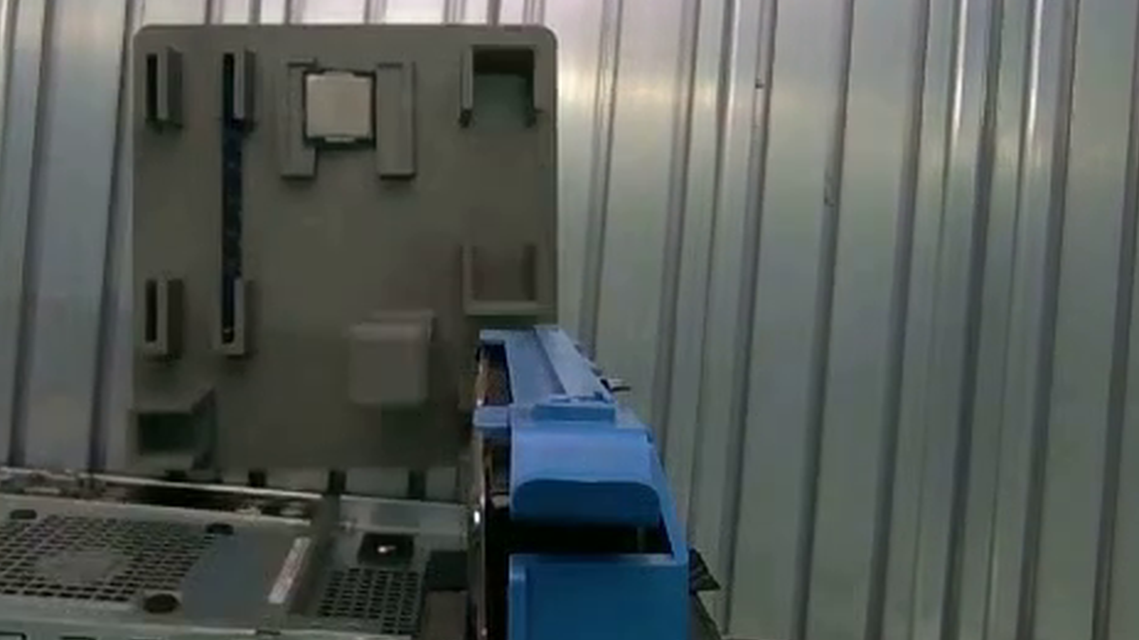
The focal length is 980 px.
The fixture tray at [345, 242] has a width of 0.207 m.
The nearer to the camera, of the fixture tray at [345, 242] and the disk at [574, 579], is the disk.
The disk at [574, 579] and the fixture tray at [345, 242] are 0.377 m apart.
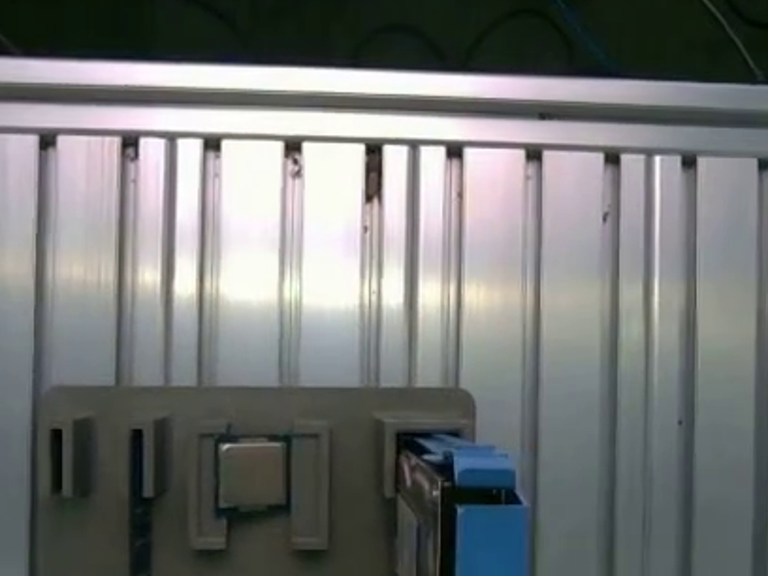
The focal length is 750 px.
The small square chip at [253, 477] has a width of 0.030 m.
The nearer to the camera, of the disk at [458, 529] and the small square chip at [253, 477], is the disk.
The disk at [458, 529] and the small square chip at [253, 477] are 0.160 m apart.
